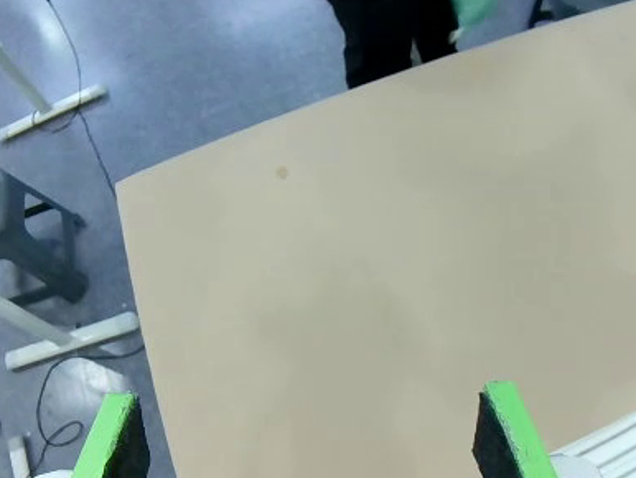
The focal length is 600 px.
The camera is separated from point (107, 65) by 2312 millimeters.
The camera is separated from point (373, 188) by 837 millimeters.
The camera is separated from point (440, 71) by 905 millimeters.
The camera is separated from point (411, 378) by 715 millimeters.
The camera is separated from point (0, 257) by 1581 millimeters.
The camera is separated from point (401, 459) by 673 millimeters.
